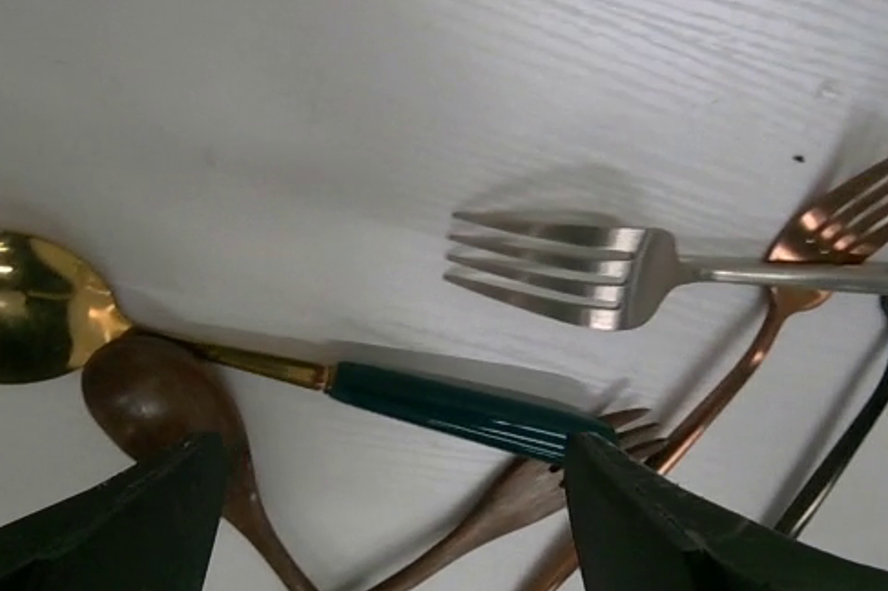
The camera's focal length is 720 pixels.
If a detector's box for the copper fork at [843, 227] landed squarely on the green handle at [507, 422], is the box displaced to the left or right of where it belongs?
Left.

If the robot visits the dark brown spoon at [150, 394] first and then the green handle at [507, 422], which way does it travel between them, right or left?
Right.

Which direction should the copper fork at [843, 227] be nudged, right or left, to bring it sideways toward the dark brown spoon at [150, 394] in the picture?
Left.

